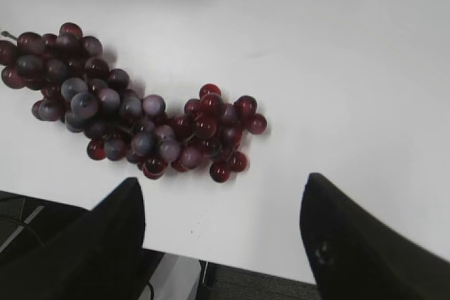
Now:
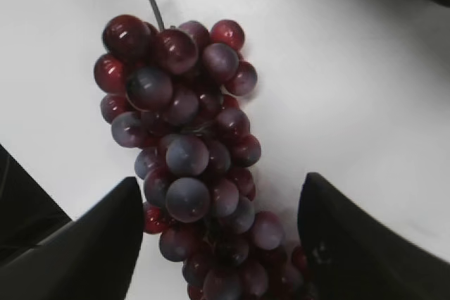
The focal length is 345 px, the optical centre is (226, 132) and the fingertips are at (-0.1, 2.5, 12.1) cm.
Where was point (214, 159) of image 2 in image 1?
[95, 87]
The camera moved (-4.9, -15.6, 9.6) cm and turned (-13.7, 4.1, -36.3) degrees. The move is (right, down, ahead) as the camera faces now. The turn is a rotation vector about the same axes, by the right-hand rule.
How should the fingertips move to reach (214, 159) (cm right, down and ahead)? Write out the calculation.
Same point in image 1: (95, 87)
Lens distortion: small
With the camera's turn undone = (95, 87) rotated by (13.7, -4.1, 36.3) degrees = (140, -86)
Shift in y = -86 - 159 = -245 px
Pixels from centre = -86 - 132 = -218 px
Depth = (focal length × move down - pixels from centre × move ahead) / shift = (345 × (-15.6) - (-218) × 9.6) / (-245) = (-5382 - (-2092.8)) / (-245) = -3289.2 / (-245) = 13.4 cm
Right of the camera = (x - centre x) × depth / focal length = (214 - 226) × 13.4 / 345 = -0.5 cm
Down from the camera = (y - centre y) × depth / focal length = (159 - 132) × 13.4 / 345 = 1.0 cm
Offset = (right, down, depth) - fingertips = (-0.5, 1.0, 13.4) - (-0.1, 2.5, 12.1) = (-0.4, -1.5, 1.3) cm
Would closing now pinch that exact spot? no
